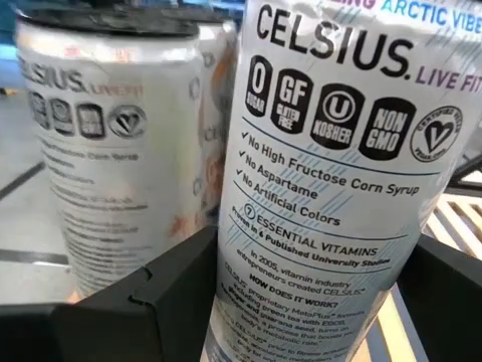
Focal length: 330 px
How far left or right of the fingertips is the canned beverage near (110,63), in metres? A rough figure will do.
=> Close to 0.06 metres to the left.
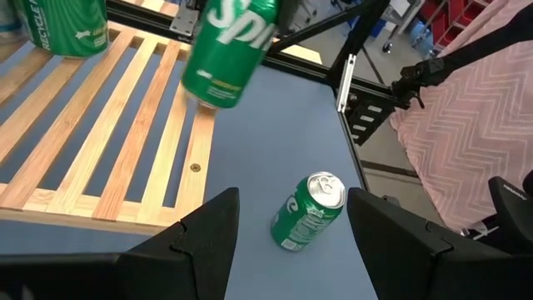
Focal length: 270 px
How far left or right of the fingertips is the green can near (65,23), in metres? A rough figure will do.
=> Close to 0.18 metres to the left.
